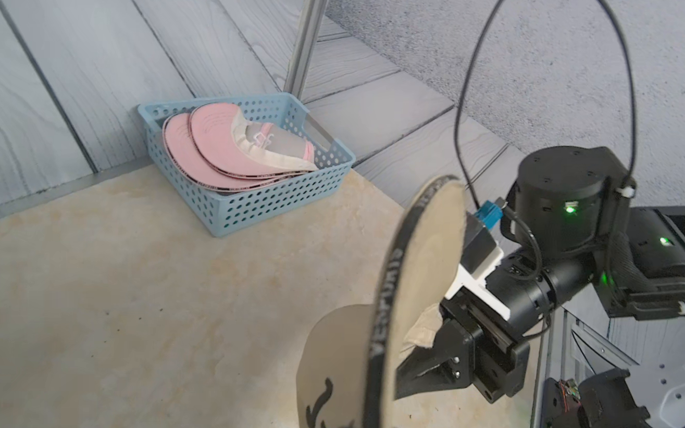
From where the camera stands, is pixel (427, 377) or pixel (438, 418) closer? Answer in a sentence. Out of pixel (427, 377) and pixel (438, 418), closest to the camera is pixel (427, 377).
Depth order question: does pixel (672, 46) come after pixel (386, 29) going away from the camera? No
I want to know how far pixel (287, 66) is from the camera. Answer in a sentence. The photo places pixel (287, 66) at a depth of 31.0 inches.
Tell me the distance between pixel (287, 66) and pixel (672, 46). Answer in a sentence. The direct distance between pixel (287, 66) and pixel (672, 46) works out to 26.2 inches.
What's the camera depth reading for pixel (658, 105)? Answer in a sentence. Pixel (658, 105) sits 21.4 inches from the camera.
